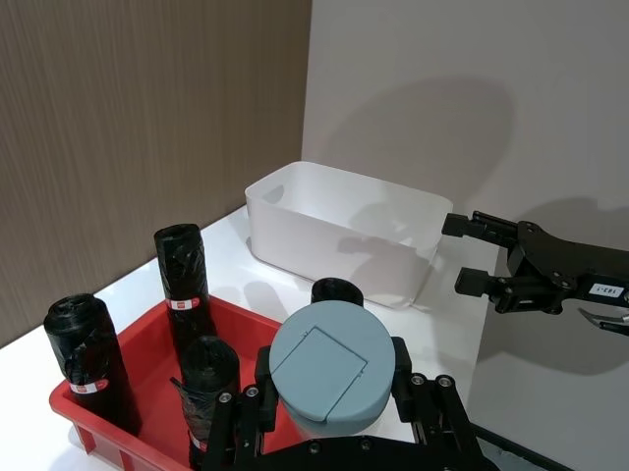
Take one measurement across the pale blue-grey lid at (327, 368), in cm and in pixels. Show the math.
Actual size ~ 5.1 cm
Edges: (269, 368), (394, 368)
Apparent size = 394 - 269 = 125 px
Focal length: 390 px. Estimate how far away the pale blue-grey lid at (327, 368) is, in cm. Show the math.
Distance from the camera = focal length * actual size / apparent size = 390 * 5.1 / 125 = 15.9 cm
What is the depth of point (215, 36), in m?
0.597
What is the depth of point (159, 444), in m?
0.358
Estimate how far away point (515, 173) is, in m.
0.760
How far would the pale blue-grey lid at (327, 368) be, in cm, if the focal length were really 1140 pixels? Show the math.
Distance from the camera = focal length * actual size / apparent size = 1140 * 5.1 / 125 = 46.5 cm
